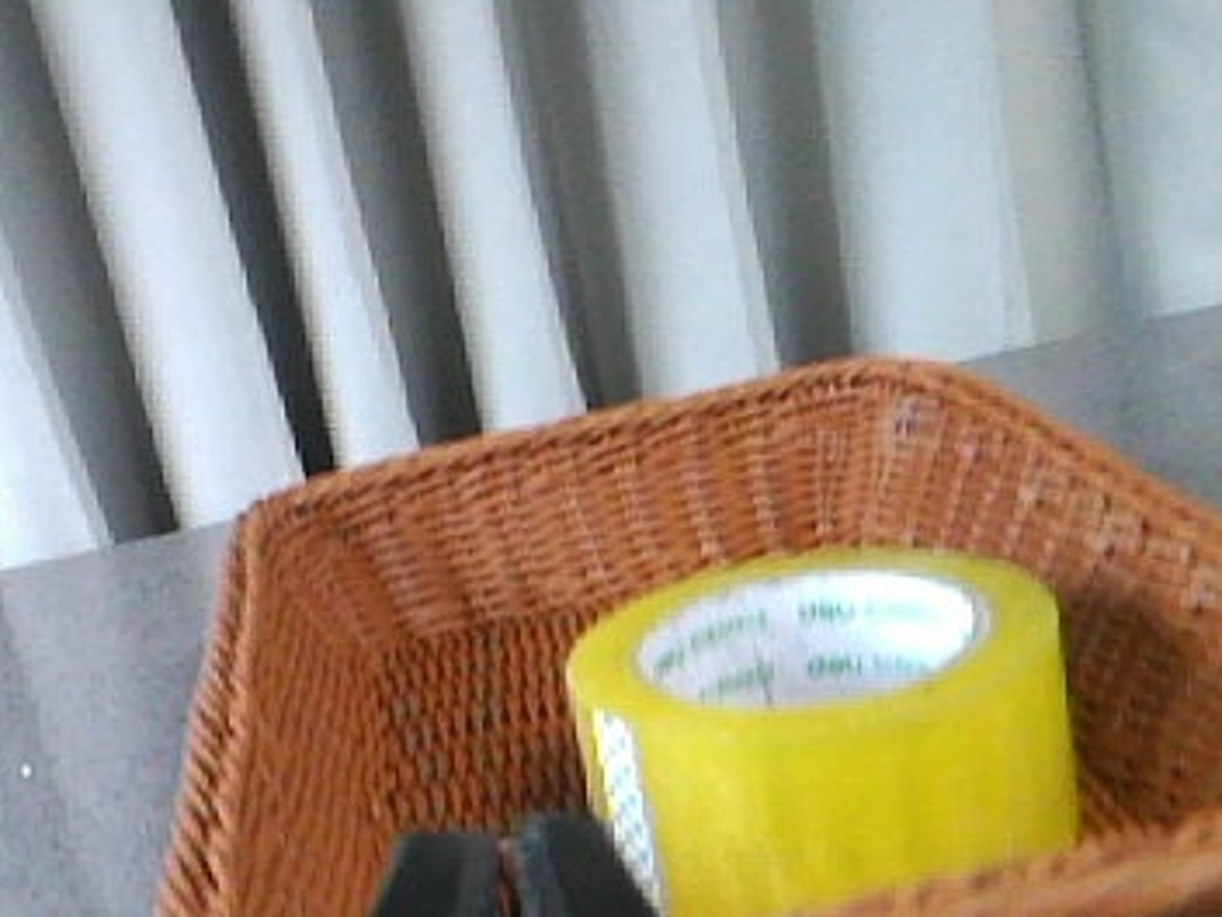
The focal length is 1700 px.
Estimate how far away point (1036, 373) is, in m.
0.759
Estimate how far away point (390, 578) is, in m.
0.567
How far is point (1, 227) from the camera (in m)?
0.743
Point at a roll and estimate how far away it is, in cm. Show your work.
Location: (827, 724)
Opposite edges: (586, 780), (1060, 669)
Span in the image = sqrt((1060 - 586)^2 + (780 - 669)^2) = 487 px
Physical span ≈ 10.4 cm
Distance = focal length * physical span / span in the image = 1700 * 10.4 / 487 = 36.3 cm
